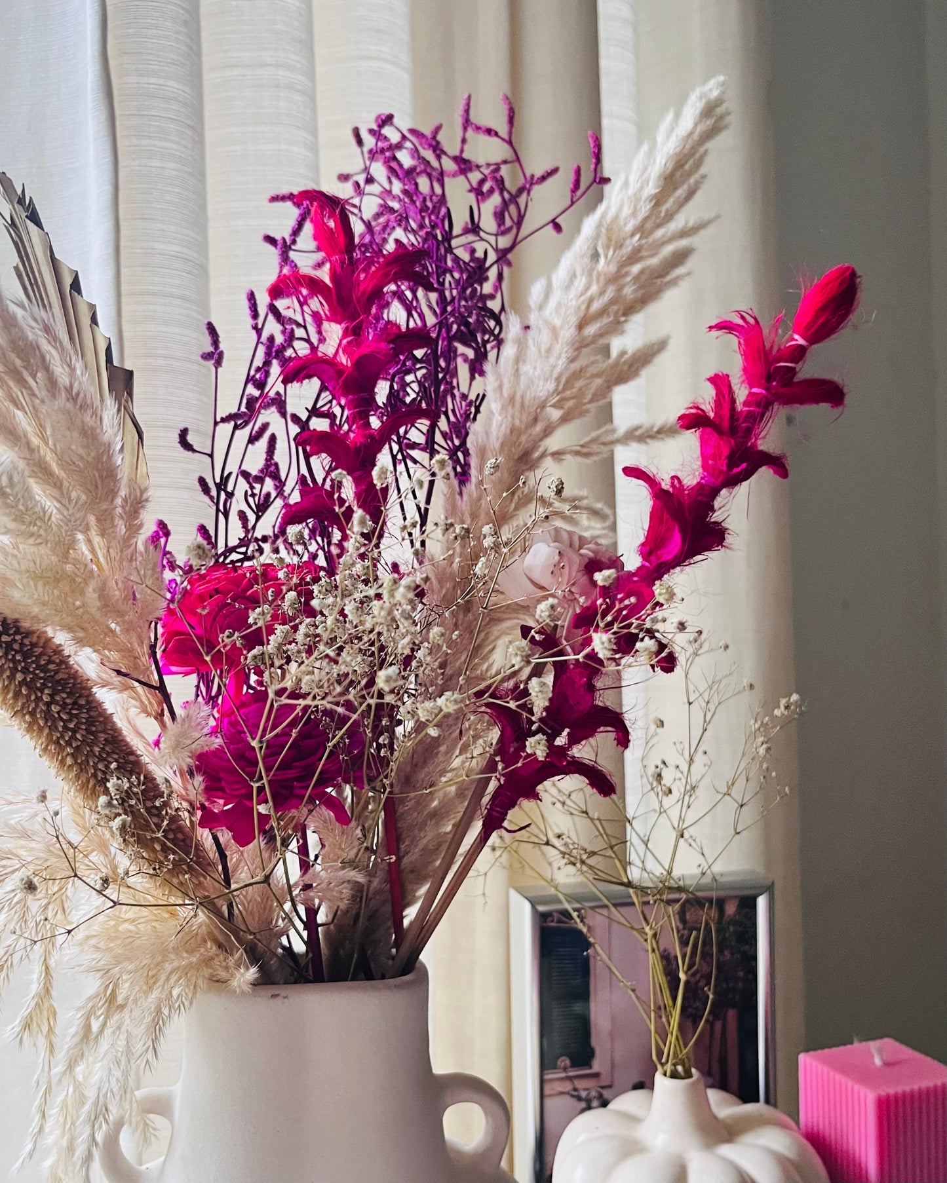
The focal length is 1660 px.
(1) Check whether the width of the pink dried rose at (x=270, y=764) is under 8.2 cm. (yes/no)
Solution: yes
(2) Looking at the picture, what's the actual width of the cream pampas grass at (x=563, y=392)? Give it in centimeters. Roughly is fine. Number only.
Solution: 7
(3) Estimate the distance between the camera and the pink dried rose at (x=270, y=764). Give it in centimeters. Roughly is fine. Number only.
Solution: 58
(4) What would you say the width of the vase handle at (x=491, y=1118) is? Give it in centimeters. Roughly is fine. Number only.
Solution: 3
